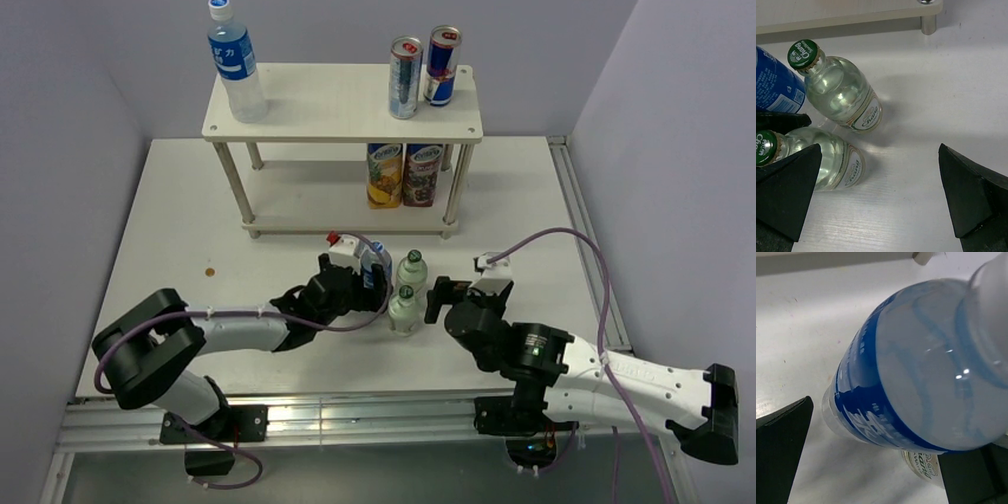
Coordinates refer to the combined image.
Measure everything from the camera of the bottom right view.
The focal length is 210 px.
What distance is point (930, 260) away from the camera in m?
0.299

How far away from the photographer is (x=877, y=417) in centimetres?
6.4

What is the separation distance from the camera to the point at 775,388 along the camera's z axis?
19.2 cm

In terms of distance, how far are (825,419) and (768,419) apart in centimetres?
10.0

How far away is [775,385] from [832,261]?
0.523ft

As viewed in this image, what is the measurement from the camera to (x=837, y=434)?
201 mm

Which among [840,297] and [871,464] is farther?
[840,297]

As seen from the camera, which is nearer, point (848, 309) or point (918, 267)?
point (848, 309)

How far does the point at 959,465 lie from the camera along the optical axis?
0.314ft

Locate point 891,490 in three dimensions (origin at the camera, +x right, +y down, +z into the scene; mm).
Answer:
(9, 115, 209)

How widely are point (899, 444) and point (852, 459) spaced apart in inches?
5.90

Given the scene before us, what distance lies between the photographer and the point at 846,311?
235 millimetres

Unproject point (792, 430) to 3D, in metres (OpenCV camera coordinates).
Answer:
(-0.051, 0.030, 0.116)

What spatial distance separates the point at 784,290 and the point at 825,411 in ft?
0.444

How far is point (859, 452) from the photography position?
0.676ft

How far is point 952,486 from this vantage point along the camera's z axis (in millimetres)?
104

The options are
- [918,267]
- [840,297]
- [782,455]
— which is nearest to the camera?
[782,455]

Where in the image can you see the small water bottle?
[920,372]
